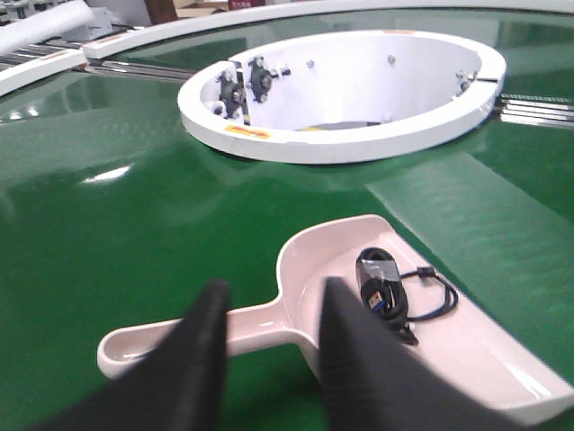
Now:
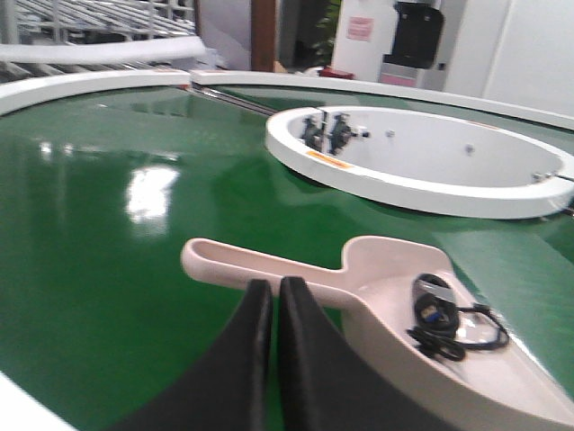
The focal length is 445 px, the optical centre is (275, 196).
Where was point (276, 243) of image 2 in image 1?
[215, 250]
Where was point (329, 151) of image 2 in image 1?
[254, 101]
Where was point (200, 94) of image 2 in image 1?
[101, 72]
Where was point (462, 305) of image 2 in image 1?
[409, 269]
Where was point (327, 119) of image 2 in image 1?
[242, 68]
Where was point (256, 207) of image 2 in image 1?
[187, 209]
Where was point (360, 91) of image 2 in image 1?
[271, 18]
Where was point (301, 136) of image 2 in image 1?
[219, 97]
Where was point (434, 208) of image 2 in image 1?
[366, 155]
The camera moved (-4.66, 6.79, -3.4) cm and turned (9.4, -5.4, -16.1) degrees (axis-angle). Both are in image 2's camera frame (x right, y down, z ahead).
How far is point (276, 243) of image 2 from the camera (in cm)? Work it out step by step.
Match in image 1: (215, 250)
Lens distortion: small
With the camera's turn undone = (215, 250) rotated by (-9.4, 5.4, 16.1) degrees = (232, 311)
Parallax in y = 311 - 243 = 68 px
Pixels from centre = 311 - 196 = 115 px
Depth = (focal length * move down - pixels from centre * move ahead) / parallax = (445 * 6.79 - 115 * (-3.4)) / 68 = (3021.55 - (-391)) / 68 = 3412.55 / 68 = 50.2 cm
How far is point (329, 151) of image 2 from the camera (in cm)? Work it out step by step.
Match in image 1: (254, 101)
Lens distortion: small
With the camera's turn undone = (254, 101) rotated by (-9.4, 5.4, 16.1) degrees = (312, 178)
Parallax in y = 178 - 151 = 27 px
Pixels from centre = 178 - 196 = -18 px
Depth = (focal length * move down - pixels from centre * move ahead) / parallax = (445 * 6.79 - (-18) * (-3.4)) / 27 = (3021.55 - 61.2) / 27 = 2960.35 / 27 = 109.6 cm
